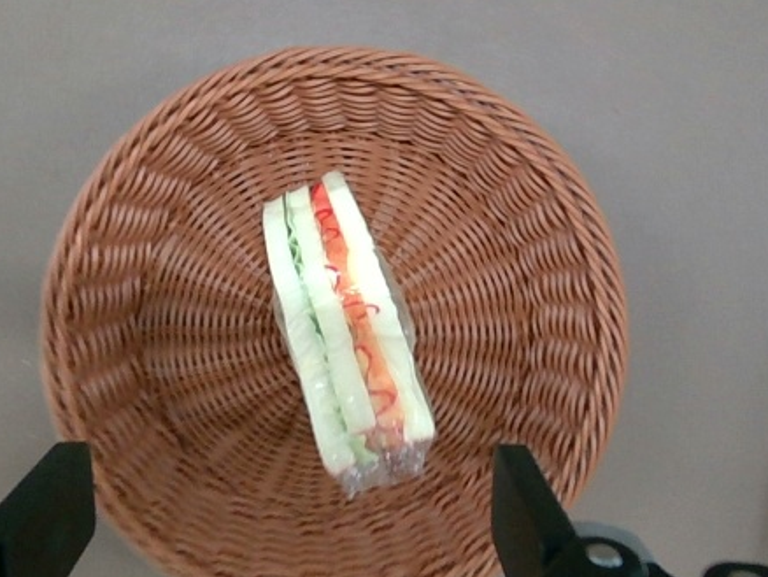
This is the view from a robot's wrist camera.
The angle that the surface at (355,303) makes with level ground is 38 degrees.
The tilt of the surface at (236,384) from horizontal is 2 degrees.
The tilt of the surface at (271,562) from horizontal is 54 degrees.
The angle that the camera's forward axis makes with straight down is 9 degrees.
